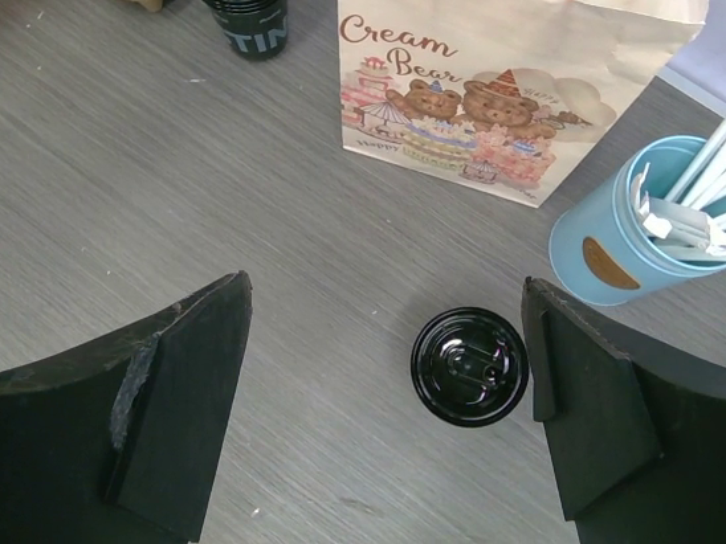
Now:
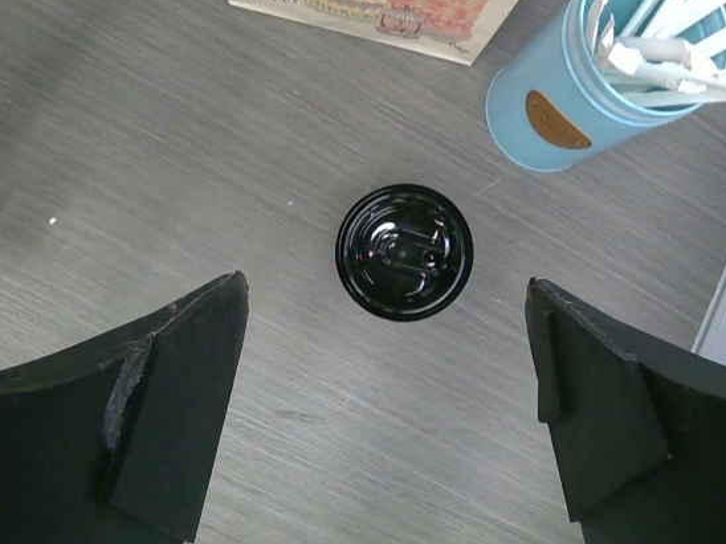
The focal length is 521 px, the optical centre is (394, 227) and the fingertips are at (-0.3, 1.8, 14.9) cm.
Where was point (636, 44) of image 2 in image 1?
[669, 212]
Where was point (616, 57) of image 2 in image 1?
[650, 224]
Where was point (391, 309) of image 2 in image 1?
[453, 414]
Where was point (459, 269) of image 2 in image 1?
[515, 385]
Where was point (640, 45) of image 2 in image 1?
[673, 213]
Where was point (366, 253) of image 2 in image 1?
[436, 362]
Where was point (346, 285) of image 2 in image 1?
[417, 388]
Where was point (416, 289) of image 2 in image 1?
[477, 399]
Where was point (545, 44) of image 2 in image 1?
[598, 201]
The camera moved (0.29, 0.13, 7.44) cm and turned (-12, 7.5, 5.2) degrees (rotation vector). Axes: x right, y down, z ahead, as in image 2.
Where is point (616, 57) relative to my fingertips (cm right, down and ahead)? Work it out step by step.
Same point in image 1: (650, 224)
Lens distortion: small
Without the rotation = (650, 224) rotated by (12, -7.5, -5.2) degrees = (569, 96)
Disparity in x = 569 − 616 = -47 px
Pixels from centre = 569 − 394 = 175 px
Depth = (focal length × move right − pixels from centre × move ahead) ÷ disparity = (521 × 0.29 − 175 × 7.44) ÷ (-47) = (151.09 − 1302) ÷ (-47) = -1150.91 ÷ (-47) = 24.5 cm
Right of the camera ≈ 10.6 cm
Down from the camera ≈ -8.1 cm
From the fingertips = (right, down, depth) − fingertips = (10.6, -8.1, 24.5) − (-0.3, 1.8, 14.9) = (10.9, -9.9, 9.6) cm
Would closing now pinch that exact spot? no
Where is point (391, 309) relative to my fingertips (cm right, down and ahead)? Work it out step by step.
Same point in image 1: (453, 414)
Lens distortion: small, but the point shifts too little to triangulate reliably
Estimated depth ≈ 34.0 cm
Right of the camera = (x − centre x) × depth ÷ focal length = (391 − 394) × 34.0 ÷ 521 = -0.2 cm
Down from the camera = (y − centre y) × depth ÷ focal length = (309 − 227) × 34.0 ÷ 521 = 5.4 cm
From the fingertips = (right, down, depth) − fingertips = (-0.2, 5.4, 34.0) − (-0.3, 1.8, 14.9) = (0.1, 3.6, 19.1) cm
Would closing now pinch that exact spot? no
